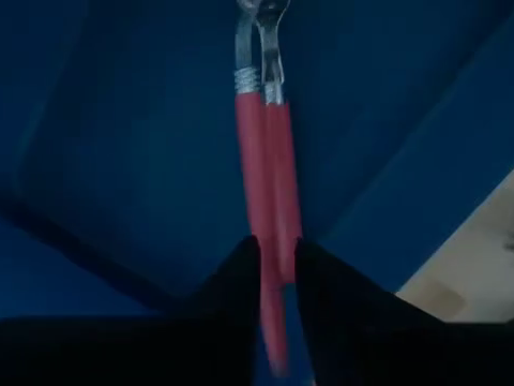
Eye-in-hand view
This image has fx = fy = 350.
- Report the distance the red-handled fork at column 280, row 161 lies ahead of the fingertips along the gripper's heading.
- ~65 mm.
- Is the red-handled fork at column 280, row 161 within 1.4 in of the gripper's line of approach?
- Yes.
